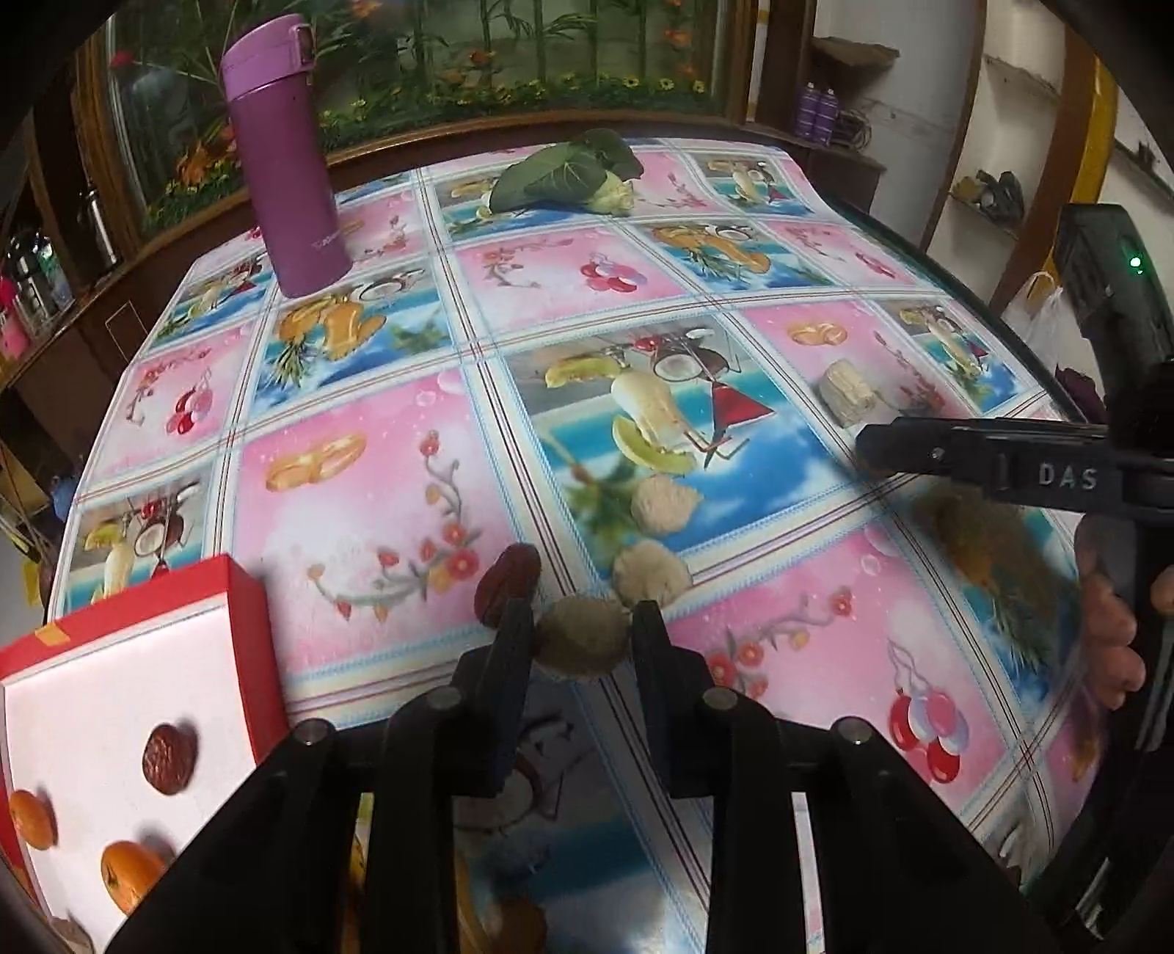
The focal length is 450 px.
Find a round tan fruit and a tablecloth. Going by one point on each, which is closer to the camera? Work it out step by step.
Round tan fruit: pixel (582, 643), depth ≈ 11.7 cm
Tablecloth: pixel (367, 514), depth ≈ 16.7 cm
Compare the depths: 11.7 < 16.7
Closer: round tan fruit
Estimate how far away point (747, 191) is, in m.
0.411
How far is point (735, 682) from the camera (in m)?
0.132
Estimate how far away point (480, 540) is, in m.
0.162
